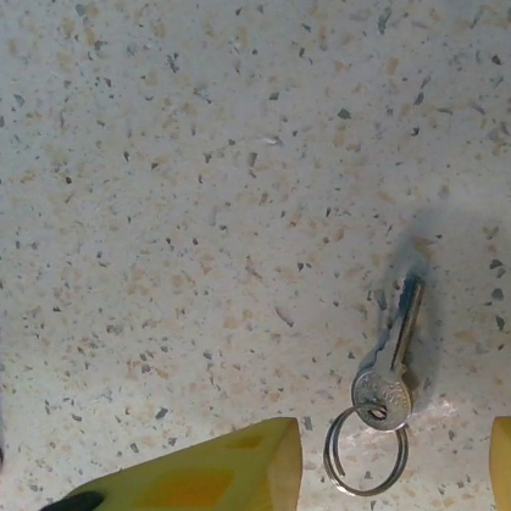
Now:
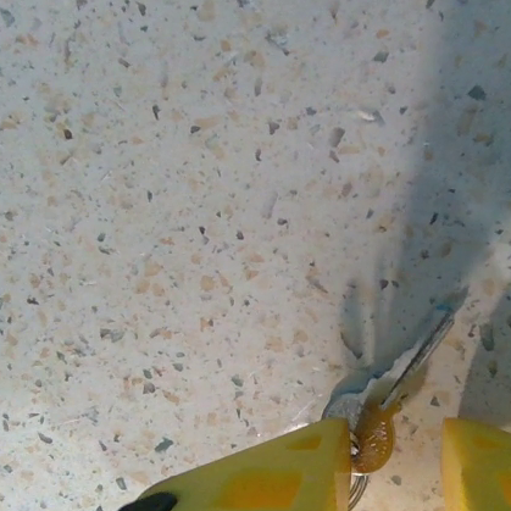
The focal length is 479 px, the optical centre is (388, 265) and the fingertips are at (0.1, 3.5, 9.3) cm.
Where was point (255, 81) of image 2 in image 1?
[191, 125]
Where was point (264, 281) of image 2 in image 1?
[216, 274]
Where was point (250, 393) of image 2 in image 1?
[218, 364]
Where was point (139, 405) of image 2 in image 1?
[140, 383]
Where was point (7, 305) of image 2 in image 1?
[39, 314]
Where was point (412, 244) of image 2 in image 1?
[316, 233]
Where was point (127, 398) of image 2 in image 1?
[131, 378]
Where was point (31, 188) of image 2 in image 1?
[47, 223]
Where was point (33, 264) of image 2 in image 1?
[54, 280]
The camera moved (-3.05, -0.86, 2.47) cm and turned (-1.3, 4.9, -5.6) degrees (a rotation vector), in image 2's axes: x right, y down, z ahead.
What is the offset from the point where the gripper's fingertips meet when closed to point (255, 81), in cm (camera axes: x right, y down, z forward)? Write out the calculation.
In image 1: (191, 125)
Lens distortion: small
Without the rotation = (191, 125) rotated by (1.3, -4.9, 5.6) degrees = (156, 86)
Shift in x = 156 - 255 = -99 px
Pixels from centre = 156 - 388 = -232 px
Depth = (focal length * move right - pixels from centre * move ahead) / shift = (479 * (-3.05) - (-232) * 2.47) / (-99) = (-1460.95 - (-573.04)) / (-99) = -887.91 / (-99) = 9.0 cm
Right of the camera = (x - centre x) * depth / focal length = (255 - 388) * 9.0 / 479 = -2.5 cm
Down from the camera = (y - centre y) * depth / focal length = (81 - 265) * 9.0 / 479 = -3.5 cm
Offset = (right, down, depth) - fingertips = (-2.5, -3.5, 9.0) - (0.1, 3.5, 9.3) = (-2.6, -7.0, -0.3) cm
Is that point where the fingertips would close? no
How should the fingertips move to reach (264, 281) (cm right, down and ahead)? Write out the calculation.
In image 1: (216, 274)
Lens distortion: small
Without the rotation = (216, 274) rotated by (1.3, -4.9, 5.6) degrees = (169, 244)
Shift in x = 169 - 264 = -95 px
Pixels from centre = 169 - 388 = -219 px
Depth = (focal length * move right - pixels from centre * move ahead) / shift = (479 * (-3.05) - (-219) * 2.47) / (-95) = (-1460.95 - (-540.93)) / (-95) = -920.02 / (-95) = 9.7 cm
Right of the camera = (x - centre x) * depth / focal length = (264 - 388) * 9.7 / 479 = -2.5 cm
Down from the camera = (y - centre y) * depth / focal length = (281 - 265) * 9.7 / 479 = 0.3 cm
Offset = (right, down, depth) - fingertips = (-2.5, 0.3, 9.7) - (0.1, 3.5, 9.3) = (-2.6, -3.2, 0.4) cm
Is that point where the fingertips would close? no
